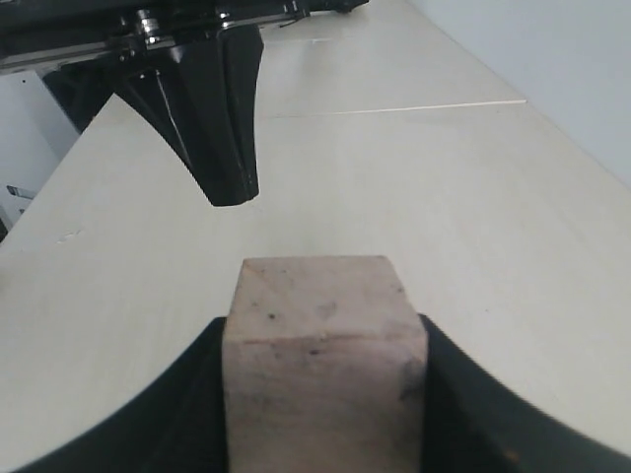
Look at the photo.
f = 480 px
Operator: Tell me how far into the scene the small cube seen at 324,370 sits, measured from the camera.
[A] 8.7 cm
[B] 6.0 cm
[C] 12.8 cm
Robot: [A]
